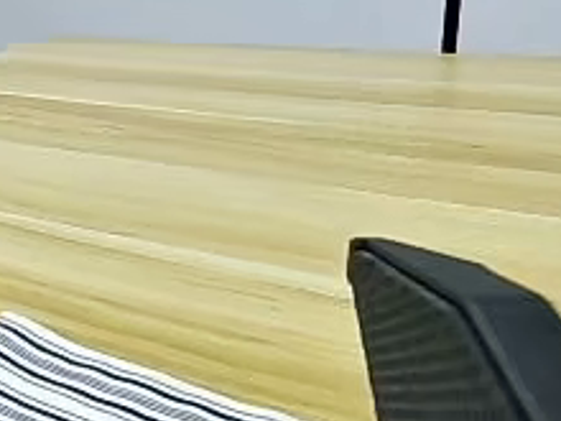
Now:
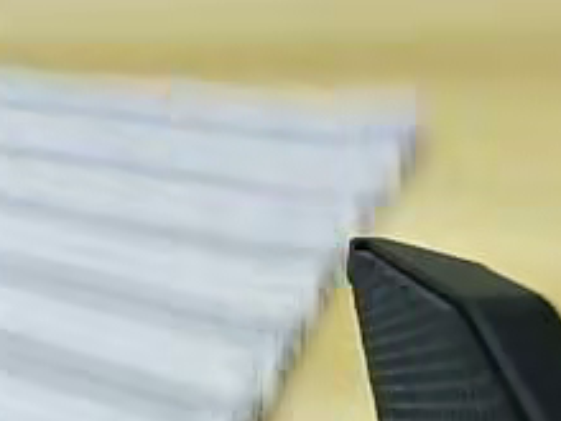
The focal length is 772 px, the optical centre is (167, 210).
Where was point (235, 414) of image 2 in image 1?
out of view
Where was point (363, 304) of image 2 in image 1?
on the gripper
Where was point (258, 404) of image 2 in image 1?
out of view
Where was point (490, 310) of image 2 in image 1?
on the gripper
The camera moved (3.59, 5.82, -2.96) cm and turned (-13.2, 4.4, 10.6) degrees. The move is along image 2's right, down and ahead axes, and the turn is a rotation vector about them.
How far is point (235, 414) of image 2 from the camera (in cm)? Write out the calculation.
In image 1: out of view, so can't triangulate
Depth by eye: about 20.4 cm
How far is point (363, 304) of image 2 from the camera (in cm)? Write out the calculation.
In image 1: it moves with the camera, so can't triangulate
Depth by eye: about 10.0 cm
